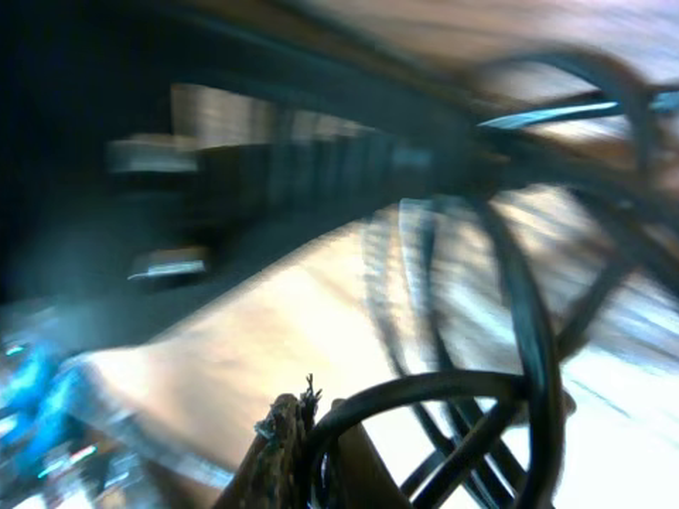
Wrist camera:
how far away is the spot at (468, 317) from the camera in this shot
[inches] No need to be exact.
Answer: about 5 inches
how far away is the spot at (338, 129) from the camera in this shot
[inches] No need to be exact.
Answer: about 3 inches
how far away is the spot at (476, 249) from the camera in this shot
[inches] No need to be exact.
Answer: about 5 inches
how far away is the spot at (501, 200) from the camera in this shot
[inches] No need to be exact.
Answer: about 4 inches
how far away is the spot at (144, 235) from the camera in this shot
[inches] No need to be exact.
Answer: about 3 inches
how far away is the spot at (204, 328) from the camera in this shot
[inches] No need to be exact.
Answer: about 10 inches
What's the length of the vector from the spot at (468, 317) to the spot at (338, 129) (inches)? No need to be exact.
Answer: about 3 inches
